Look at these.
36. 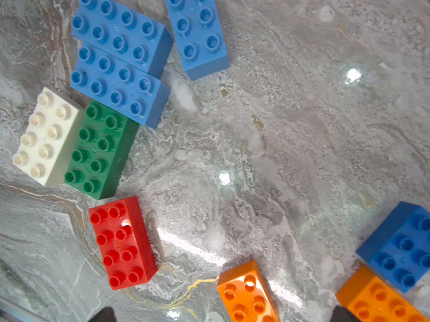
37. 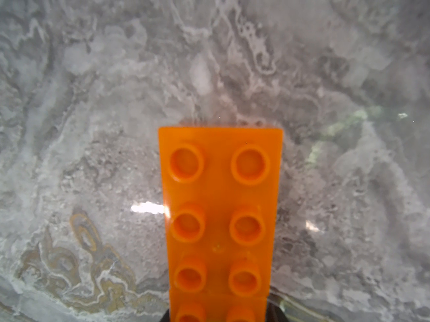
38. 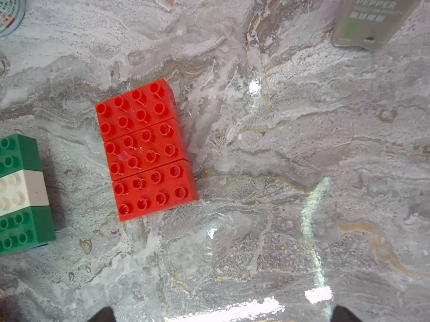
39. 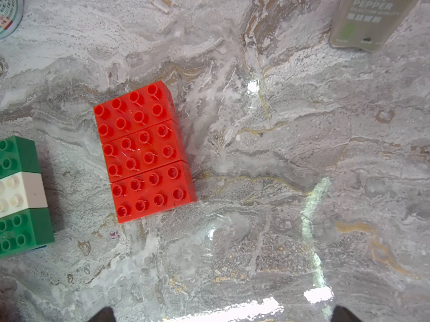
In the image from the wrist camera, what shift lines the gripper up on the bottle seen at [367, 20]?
0.103 m right, 0.121 m up.

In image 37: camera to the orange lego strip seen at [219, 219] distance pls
Approx. 0.062 m.

